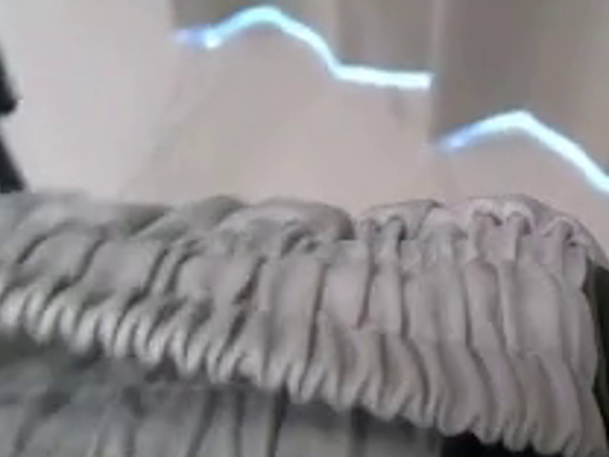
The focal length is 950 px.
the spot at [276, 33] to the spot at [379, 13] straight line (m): 0.19
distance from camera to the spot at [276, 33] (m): 1.44
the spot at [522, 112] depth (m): 1.29
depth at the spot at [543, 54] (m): 1.20
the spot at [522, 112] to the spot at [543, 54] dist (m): 0.11
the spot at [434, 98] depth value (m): 1.29
